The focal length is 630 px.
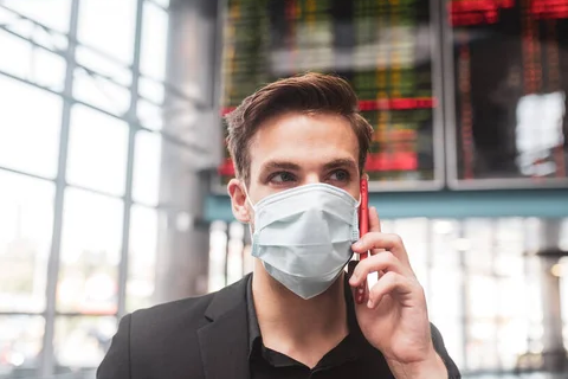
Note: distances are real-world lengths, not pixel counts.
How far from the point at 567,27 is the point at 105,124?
3000mm

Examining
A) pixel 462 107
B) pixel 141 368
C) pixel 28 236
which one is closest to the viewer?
pixel 141 368

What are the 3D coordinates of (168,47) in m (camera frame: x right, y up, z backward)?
(-0.84, 1.03, -4.60)

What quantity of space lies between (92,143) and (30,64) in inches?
26.5

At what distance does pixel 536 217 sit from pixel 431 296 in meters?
0.88

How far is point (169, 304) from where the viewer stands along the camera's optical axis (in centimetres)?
168

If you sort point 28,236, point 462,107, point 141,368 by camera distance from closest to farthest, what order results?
1. point 141,368
2. point 28,236
3. point 462,107

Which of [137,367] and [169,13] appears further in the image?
[169,13]

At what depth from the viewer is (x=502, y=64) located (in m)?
4.11

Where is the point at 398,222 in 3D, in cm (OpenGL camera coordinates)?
(76, -22, -422)

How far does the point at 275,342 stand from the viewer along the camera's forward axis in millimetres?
1553

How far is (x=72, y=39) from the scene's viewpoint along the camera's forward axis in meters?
3.73

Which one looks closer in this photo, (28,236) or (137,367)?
(137,367)

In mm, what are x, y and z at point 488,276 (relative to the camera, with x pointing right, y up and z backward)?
(1372, -585, -4279)

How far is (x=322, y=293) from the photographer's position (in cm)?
158

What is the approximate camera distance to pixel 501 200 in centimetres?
400

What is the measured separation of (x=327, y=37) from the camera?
4344 mm

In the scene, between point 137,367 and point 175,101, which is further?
point 175,101

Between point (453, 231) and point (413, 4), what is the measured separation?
1561 millimetres

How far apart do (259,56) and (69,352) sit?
2.28m

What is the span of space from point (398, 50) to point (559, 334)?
2168 millimetres

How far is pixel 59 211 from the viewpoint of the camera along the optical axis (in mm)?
3686

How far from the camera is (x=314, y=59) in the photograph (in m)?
4.32
